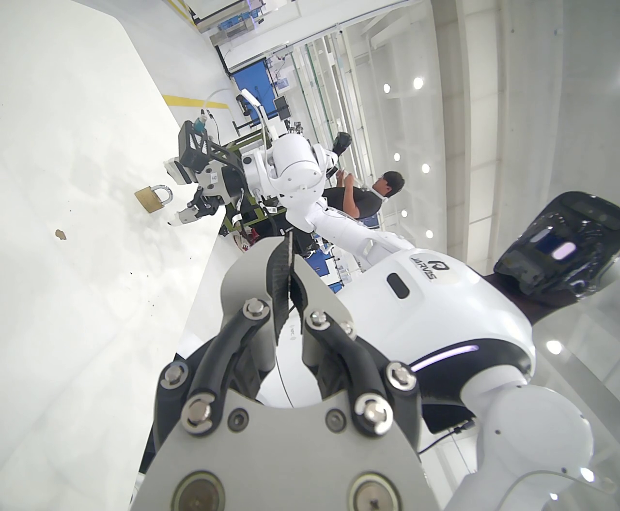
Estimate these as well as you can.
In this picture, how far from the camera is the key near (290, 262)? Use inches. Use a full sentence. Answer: From the lens, the key near (290, 262) is about 4.8 inches away.
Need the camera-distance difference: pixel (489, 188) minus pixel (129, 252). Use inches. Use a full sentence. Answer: Along the viewing axis, pixel (489, 188) lies beyond pixel (129, 252) by 122.3 inches.
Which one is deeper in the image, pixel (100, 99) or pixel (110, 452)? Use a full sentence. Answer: In terms of distance to the camera, between pixel (110, 452) and pixel (100, 99) the larger belongs to pixel (100, 99).
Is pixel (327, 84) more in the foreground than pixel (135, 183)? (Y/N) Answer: N
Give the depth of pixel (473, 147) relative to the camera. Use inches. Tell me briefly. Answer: The distance from the camera to pixel (473, 147) is 122.7 inches.
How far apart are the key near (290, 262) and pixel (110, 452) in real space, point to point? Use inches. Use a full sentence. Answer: The Euclidean distance from the key near (290, 262) to pixel (110, 452) measures 12.6 inches.
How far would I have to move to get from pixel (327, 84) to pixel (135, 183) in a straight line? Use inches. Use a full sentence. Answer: Pixel (135, 183) lies at a distance from pixel (327, 84) of about 232.6 inches.
